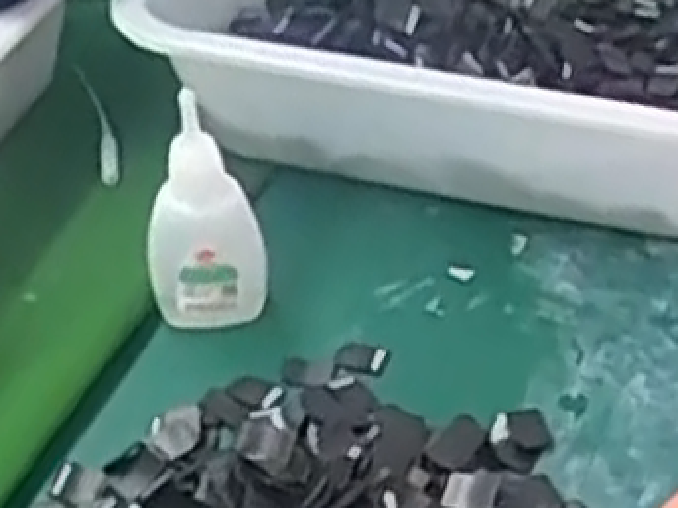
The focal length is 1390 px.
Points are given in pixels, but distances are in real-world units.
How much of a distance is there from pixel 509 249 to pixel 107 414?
146mm

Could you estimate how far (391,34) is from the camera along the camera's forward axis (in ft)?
1.66

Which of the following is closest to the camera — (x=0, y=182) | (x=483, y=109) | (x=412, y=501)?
(x=412, y=501)

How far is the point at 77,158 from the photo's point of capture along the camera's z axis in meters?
0.52

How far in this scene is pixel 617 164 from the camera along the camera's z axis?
43.4 centimetres

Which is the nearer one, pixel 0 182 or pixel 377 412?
pixel 377 412

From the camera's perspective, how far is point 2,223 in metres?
0.49

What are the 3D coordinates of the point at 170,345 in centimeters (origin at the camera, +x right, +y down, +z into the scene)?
(-5.3, 2.9, 44.1)

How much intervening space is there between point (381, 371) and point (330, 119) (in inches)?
3.53

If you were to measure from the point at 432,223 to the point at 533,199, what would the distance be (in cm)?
3.7

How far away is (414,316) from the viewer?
448 mm

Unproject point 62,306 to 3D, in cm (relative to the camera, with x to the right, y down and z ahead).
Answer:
(-8.9, 1.7, 45.4)

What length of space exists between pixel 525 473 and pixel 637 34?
21.5 centimetres

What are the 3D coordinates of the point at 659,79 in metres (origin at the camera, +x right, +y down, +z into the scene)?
(0.122, -0.066, 0.519)

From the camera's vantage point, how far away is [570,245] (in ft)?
1.54

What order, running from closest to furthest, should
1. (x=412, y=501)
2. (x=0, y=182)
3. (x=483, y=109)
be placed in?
1. (x=412, y=501)
2. (x=483, y=109)
3. (x=0, y=182)

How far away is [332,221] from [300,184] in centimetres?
2.4

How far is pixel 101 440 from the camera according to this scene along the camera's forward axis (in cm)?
40.5

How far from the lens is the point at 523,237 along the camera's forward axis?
47.3 centimetres

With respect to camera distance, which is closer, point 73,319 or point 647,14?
point 73,319

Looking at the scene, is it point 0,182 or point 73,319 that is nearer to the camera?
point 73,319

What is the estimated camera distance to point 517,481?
0.38 meters

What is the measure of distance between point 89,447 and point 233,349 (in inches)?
2.29
